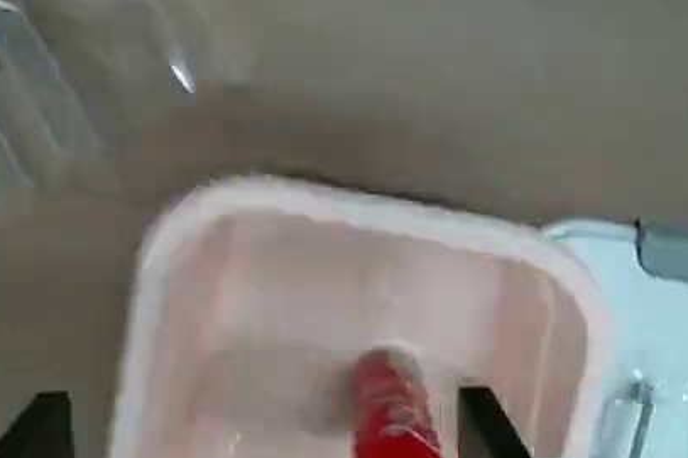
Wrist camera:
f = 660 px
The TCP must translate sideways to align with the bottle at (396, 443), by 57mm right.
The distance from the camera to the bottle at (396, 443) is 359mm.
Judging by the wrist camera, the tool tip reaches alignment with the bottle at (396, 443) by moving down.
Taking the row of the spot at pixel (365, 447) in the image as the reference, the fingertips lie above it.
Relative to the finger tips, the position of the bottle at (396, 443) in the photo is lower.
